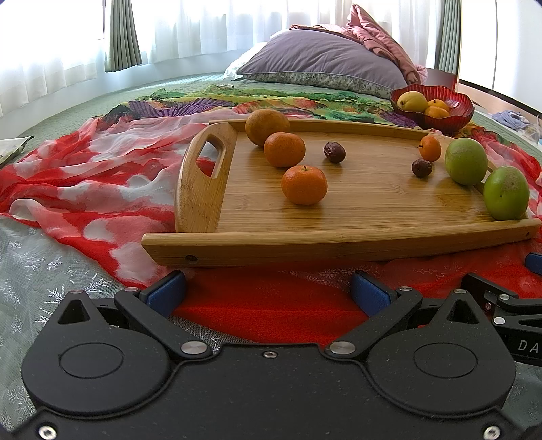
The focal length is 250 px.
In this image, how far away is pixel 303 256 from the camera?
0.482 feet

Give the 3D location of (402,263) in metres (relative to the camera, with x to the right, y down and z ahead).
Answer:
(0.090, 0.034, 0.151)

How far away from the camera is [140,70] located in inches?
54.41

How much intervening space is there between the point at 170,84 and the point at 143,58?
59.1 cm

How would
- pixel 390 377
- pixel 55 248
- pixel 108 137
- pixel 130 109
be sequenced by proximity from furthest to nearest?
pixel 130 109 > pixel 108 137 > pixel 55 248 > pixel 390 377

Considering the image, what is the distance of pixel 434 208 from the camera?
200 mm

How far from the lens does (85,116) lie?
67.9cm

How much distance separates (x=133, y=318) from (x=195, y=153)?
172 millimetres

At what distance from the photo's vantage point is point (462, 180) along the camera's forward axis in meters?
0.23

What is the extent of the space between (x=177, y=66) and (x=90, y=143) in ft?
4.51

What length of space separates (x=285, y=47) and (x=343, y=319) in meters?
1.01

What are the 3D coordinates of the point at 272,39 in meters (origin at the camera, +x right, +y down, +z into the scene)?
(0.011, -0.753, 0.907)

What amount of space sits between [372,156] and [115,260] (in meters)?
0.29

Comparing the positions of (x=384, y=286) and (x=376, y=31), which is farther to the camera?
(x=376, y=31)

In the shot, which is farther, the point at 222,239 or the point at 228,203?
the point at 228,203

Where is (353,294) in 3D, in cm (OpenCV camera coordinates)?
(4.7, 4.6, 13.3)

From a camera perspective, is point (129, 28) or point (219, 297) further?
point (129, 28)

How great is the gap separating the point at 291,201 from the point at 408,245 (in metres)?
0.10

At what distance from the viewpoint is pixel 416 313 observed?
0.262ft

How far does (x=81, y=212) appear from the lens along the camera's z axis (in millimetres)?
200

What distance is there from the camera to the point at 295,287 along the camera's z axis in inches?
5.46

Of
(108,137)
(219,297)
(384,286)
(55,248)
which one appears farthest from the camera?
(108,137)

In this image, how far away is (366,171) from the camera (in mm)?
252
